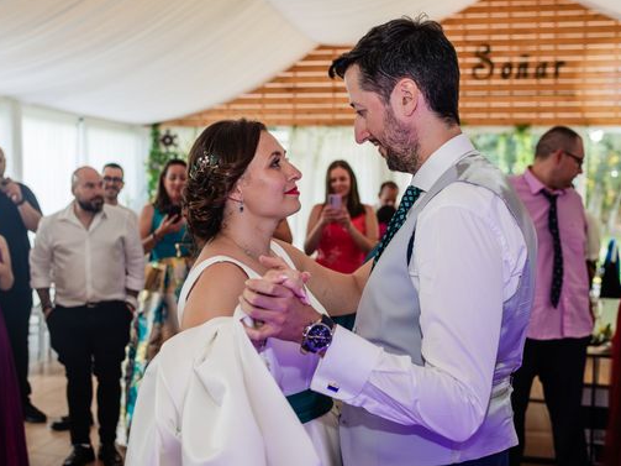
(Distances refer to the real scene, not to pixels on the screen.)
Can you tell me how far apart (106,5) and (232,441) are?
586cm

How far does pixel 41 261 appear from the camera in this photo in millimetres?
4687

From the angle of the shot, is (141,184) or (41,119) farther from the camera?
(141,184)

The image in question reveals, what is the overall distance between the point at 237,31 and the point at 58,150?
296 cm

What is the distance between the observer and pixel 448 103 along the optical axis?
1.42 meters

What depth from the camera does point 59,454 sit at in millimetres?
4759

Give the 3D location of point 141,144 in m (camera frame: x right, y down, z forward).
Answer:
(-2.69, -1.42, 12.21)

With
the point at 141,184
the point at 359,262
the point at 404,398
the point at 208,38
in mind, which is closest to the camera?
the point at 404,398

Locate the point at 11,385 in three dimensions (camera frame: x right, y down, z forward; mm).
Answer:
(-1692, 860, 4322)

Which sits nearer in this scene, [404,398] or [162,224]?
[404,398]

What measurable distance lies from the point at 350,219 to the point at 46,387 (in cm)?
314

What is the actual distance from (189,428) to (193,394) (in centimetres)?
6

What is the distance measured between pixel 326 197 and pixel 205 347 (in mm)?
4194

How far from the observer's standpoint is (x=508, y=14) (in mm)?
11123

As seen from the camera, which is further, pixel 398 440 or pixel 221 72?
pixel 221 72

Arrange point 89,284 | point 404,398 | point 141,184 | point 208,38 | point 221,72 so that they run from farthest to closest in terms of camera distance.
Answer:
1. point 141,184
2. point 221,72
3. point 208,38
4. point 89,284
5. point 404,398

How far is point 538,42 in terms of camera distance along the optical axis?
436 inches

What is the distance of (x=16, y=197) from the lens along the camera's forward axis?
543 cm

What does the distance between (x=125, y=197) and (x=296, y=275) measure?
10532 millimetres

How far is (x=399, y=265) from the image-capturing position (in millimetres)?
1357

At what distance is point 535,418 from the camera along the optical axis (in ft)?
18.5

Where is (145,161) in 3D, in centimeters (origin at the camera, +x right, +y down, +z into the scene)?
(-264, -114, 1221)

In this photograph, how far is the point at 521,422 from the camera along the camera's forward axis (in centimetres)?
371
